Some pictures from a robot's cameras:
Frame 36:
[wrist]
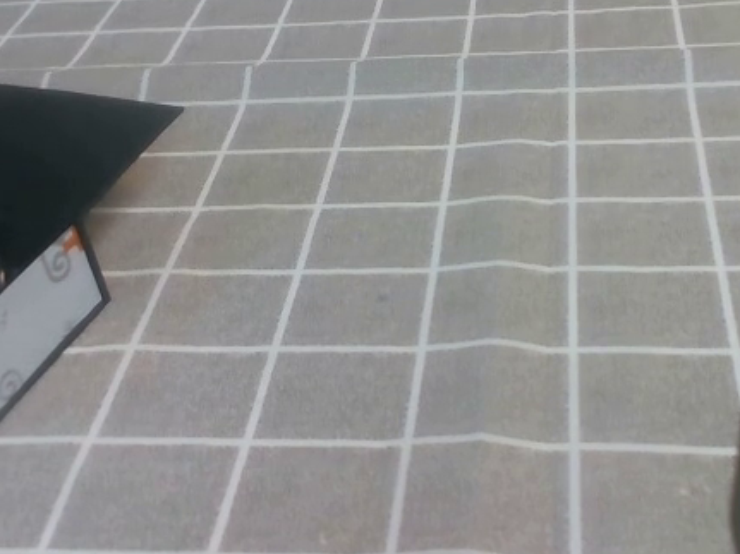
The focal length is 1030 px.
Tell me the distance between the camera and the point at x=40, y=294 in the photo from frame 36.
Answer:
~13.3 inches
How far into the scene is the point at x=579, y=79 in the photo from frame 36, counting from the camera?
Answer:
~17.6 inches
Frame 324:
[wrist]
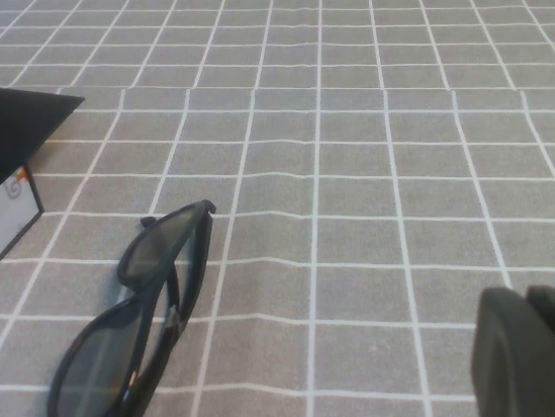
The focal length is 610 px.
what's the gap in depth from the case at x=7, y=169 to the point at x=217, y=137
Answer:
~3.6 inches
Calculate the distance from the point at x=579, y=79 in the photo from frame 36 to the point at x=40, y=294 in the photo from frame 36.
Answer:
~9.6 inches
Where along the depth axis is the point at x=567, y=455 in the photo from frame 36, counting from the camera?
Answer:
~11.4 inches
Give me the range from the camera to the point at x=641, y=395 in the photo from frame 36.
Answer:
~11.9 inches
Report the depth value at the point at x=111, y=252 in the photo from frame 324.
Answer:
~13.1 inches
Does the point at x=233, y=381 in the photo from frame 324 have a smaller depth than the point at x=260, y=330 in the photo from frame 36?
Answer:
yes
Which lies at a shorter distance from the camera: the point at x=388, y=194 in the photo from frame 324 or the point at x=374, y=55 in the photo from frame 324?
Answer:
the point at x=388, y=194 in the photo from frame 324
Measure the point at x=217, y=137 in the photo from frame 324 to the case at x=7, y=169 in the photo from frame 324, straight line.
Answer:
~5.5 inches
